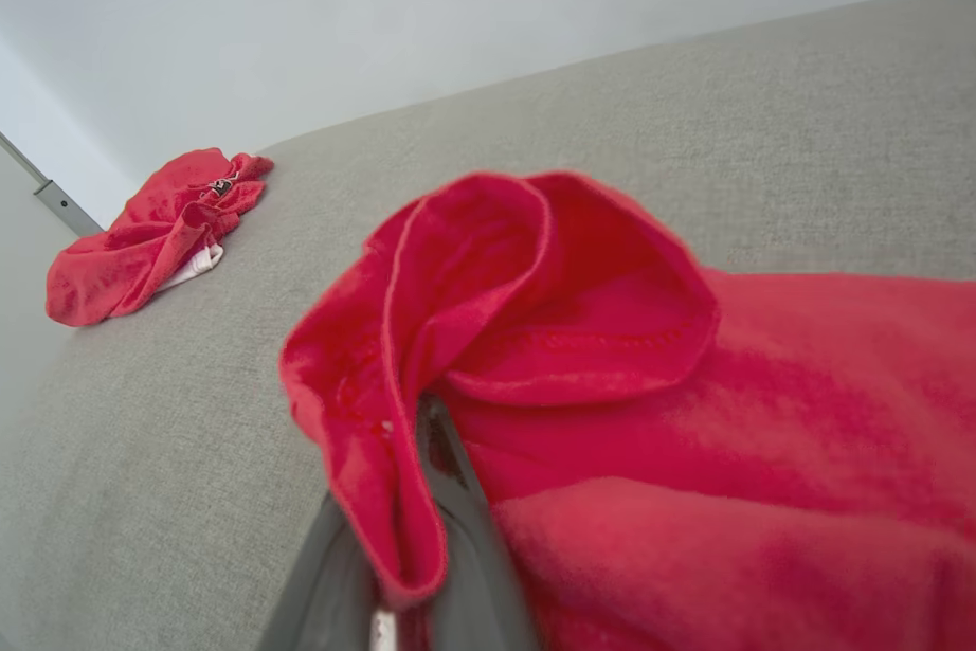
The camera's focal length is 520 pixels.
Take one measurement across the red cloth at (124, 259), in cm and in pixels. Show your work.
Actual size ~ 20.9 cm
Endpoints: (54, 319), (248, 155)
Size in the image = sqrt((248 - 54)**2 + (319 - 155)**2) = 254 px
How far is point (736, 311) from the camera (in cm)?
13.9
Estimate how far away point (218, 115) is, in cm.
78.9
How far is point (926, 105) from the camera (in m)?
0.160
